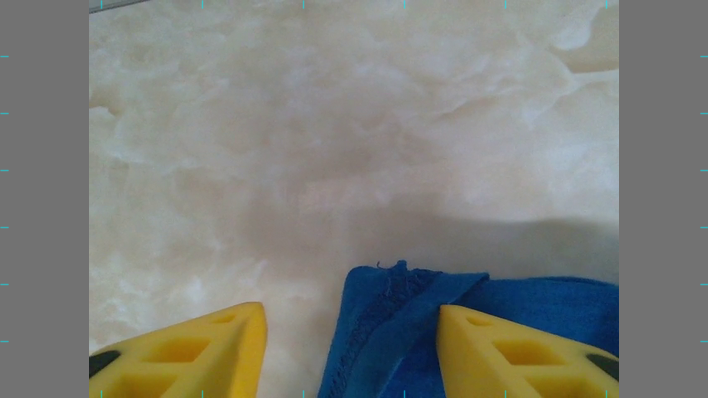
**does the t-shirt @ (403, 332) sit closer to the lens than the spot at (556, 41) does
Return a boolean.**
true

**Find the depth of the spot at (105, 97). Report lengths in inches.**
around 5.9 inches

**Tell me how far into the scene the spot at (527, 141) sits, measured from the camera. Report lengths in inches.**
around 4.5 inches

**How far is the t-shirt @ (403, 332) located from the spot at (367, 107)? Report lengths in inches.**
around 3.2 inches

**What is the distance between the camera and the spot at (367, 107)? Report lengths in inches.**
around 5.0 inches

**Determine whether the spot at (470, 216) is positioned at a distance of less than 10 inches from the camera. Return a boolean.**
true

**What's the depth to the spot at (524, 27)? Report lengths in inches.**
around 4.6 inches

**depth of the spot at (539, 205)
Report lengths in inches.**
around 4.5 inches

